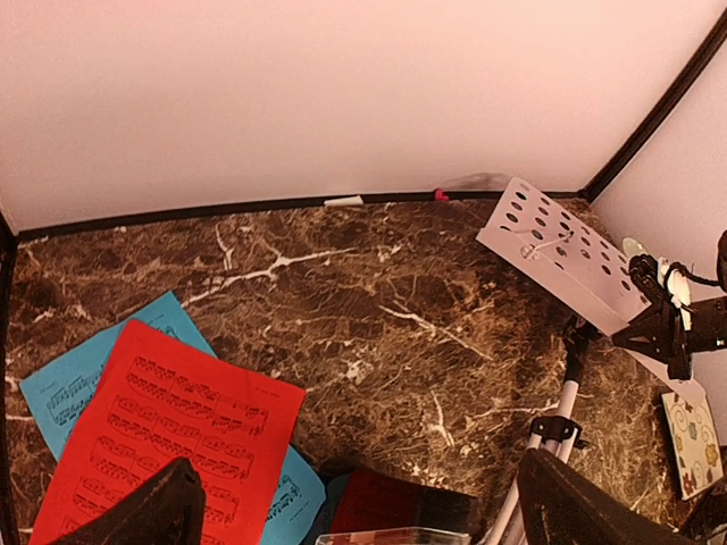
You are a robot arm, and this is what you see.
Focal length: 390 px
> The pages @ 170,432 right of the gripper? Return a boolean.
false
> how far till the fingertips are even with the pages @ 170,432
17.6 cm
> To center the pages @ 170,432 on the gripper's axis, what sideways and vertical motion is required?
left 18.2 cm, down 18.8 cm
